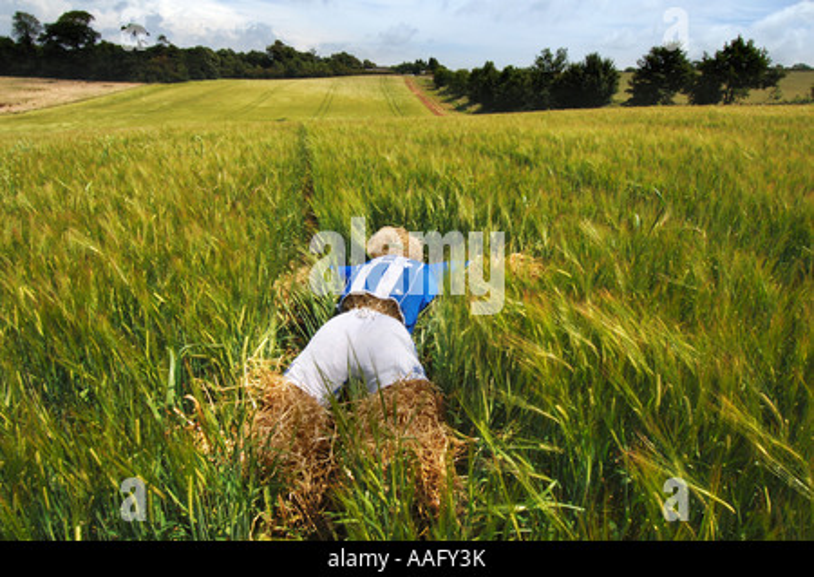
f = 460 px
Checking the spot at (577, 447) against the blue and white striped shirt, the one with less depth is the spot at (577, 447).
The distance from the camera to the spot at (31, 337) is 1.50 metres.
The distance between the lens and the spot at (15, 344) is 1.54 metres.
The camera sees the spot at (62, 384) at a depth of 1.52 metres.
